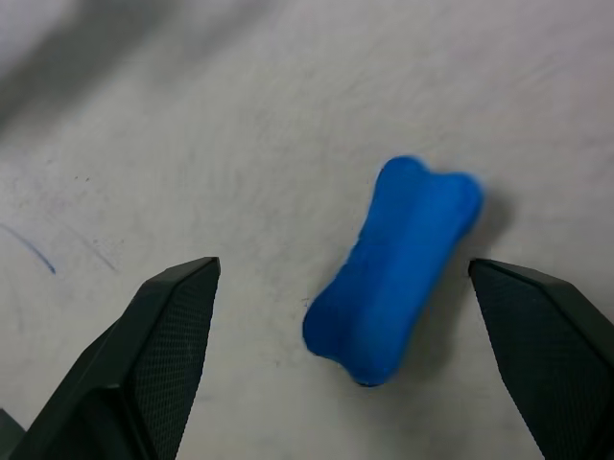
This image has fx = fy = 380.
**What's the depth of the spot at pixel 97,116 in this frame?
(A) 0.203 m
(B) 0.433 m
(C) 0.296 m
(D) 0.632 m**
A

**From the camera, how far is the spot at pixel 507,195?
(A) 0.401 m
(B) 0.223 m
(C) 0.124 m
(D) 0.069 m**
C

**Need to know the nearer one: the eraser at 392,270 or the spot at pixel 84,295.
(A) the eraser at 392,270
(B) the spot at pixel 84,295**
A

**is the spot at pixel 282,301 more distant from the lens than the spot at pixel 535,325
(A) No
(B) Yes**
B

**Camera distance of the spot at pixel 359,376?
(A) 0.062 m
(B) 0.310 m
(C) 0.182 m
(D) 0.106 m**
D

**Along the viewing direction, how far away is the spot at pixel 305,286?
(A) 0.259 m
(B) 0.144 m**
B

